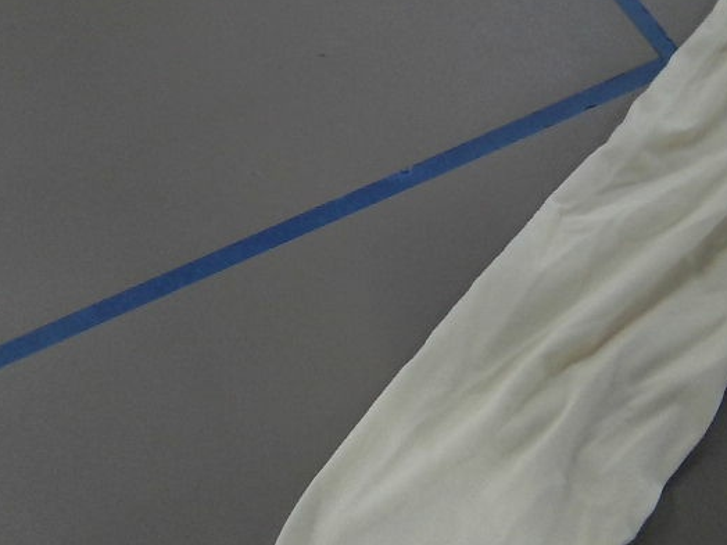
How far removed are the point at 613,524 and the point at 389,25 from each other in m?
0.240

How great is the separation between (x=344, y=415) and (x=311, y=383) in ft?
0.060

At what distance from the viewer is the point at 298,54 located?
315mm

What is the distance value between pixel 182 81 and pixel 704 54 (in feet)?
0.789

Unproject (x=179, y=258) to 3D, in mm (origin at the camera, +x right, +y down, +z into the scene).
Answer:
(-78, -6, 279)

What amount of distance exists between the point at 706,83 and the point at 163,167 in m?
0.243

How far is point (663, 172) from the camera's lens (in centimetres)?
26.3

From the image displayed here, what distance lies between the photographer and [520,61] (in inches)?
11.76

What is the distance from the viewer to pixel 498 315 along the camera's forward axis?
0.815 feet

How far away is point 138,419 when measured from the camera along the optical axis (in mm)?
254

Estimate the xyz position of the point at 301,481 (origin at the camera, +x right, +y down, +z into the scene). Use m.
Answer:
(-0.023, 0.077, 0.237)

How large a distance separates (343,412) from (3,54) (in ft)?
0.838

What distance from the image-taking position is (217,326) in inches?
10.44

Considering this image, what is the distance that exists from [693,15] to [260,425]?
0.879ft

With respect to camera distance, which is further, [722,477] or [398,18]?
[398,18]

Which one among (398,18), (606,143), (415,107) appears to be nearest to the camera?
(606,143)

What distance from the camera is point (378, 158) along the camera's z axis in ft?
0.942

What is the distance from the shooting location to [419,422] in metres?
0.236

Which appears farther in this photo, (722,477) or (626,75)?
(626,75)

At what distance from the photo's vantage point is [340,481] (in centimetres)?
23.1

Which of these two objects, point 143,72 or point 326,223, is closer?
point 326,223

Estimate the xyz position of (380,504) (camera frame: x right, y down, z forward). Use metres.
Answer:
(0.006, 0.082, 0.226)

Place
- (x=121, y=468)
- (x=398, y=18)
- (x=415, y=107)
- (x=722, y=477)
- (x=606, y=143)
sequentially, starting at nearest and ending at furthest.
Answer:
(x=722, y=477)
(x=121, y=468)
(x=606, y=143)
(x=415, y=107)
(x=398, y=18)
